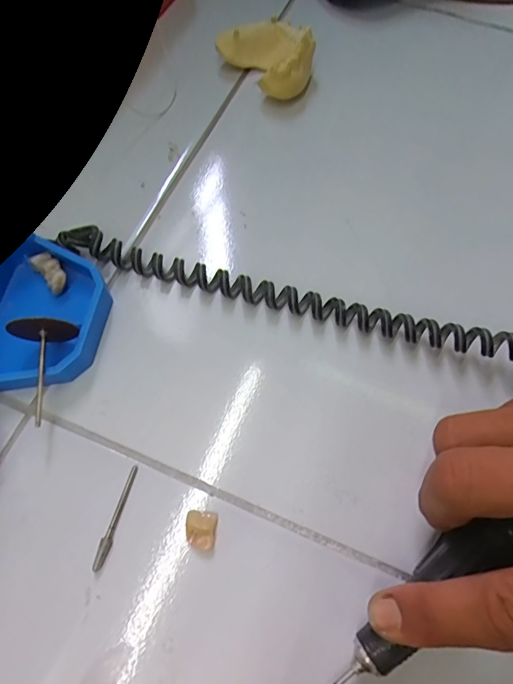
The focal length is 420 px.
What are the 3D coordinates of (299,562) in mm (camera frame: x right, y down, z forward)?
(19, 96, 182)

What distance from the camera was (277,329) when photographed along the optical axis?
0.222m

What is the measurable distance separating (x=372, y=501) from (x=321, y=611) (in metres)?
0.050

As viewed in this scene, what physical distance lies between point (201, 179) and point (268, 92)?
57.8 centimetres

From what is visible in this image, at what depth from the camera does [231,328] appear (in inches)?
8.73

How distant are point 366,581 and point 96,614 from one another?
4.46 inches

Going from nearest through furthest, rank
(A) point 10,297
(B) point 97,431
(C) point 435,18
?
(B) point 97,431
(A) point 10,297
(C) point 435,18

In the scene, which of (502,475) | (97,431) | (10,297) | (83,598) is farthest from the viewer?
(10,297)

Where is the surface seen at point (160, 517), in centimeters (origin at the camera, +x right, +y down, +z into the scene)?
(-4.3, 7.9, 18.9)

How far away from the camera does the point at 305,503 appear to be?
0.191 m

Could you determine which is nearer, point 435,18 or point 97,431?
point 97,431

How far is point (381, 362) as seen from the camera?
21.7 cm

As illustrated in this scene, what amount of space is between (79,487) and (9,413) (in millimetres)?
51

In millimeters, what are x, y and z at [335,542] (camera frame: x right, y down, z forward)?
(35, 89, 185)

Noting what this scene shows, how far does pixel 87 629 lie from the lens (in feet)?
0.554

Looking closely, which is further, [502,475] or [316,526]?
[316,526]

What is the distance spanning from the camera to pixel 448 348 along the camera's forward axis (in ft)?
0.717

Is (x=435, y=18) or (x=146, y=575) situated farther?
(x=435, y=18)

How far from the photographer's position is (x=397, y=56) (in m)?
0.419

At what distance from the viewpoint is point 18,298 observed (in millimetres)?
223

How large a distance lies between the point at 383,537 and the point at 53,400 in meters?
0.169

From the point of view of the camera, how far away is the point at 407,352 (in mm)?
218

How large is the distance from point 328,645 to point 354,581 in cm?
2.6
